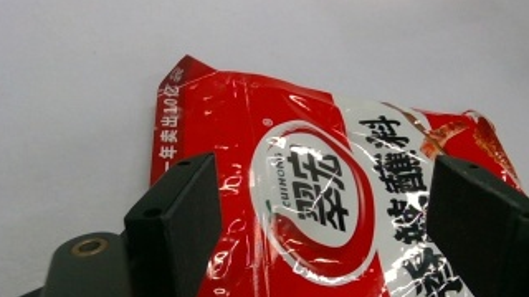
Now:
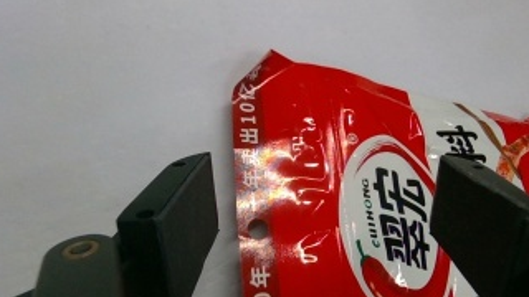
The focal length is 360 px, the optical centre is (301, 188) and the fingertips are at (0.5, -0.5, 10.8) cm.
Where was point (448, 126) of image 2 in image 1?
[371, 116]
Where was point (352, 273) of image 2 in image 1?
[261, 228]
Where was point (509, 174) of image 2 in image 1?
[435, 152]
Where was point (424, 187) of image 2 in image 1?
[340, 161]
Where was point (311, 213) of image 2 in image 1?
[222, 179]
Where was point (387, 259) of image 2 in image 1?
[298, 217]
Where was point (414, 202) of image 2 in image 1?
[329, 172]
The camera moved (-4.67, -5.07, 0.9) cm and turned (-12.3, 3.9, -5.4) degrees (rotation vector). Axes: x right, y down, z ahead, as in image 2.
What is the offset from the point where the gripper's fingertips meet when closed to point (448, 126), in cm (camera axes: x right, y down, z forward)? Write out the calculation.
Match in image 1: (371, 116)
Lens distortion: small
Without the rotation = (371, 116) rotated by (12.3, -3.9, 5.4) degrees = (360, 39)
Parallax in x = 360 - 448 = -88 px
Pixels from centre = 360 - 301 = 59 px
Depth = (focal length * move right - pixels from centre * move ahead) / parallax = (360 * (-4.67) - 59 * 0.9) / (-88) = (-1681.2 - 53.1) / (-88) = -1734.3 / (-88) = 19.7 cm
Right of the camera = (x - centre x) * depth / focal length = (448 - 301) * 19.7 / 360 = 8.0 cm
Down from the camera = (y - centre y) * depth / focal length = (126 - 188) * 19.7 / 360 = -3.4 cm
Offset = (right, down, depth) - fingertips = (8.0, -3.4, 19.7) - (0.5, -0.5, 10.8) = (7.5, -2.9, 8.9) cm
If I closed now, would that point be between the fingertips? no
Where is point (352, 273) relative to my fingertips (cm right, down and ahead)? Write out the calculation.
Match in image 1: (261, 228)
Lens distortion: small
Without the rotation = (261, 228) rotated by (12.3, -3.9, 5.4) degrees = (236, 145)
Parallax in y = 145 - 273 = -128 px
Pixels from centre = 145 - 188 = -43 px
Depth = (focal length * move down - pixels from centre * move ahead) / parallax = (360 * (-5.07) - (-43) * 0.9) / (-128) = (-1825.2 - (-38.7)) / (-128) = -1786.5 / (-128) = 14.0 cm
Right of the camera = (x - centre x) * depth / focal length = (352 - 301) * 14.0 / 360 = 2.0 cm
Down from the camera = (y - centre y) * depth / focal length = (273 - 188) * 14.0 / 360 = 3.3 cm
Offset = (right, down, depth) - fingertips = (2.0, 3.3, 14.0) - (0.5, -0.5, 10.8) = (1.5, 3.8, 3.2) cm
If I closed now, would that point be between the fingertips? no
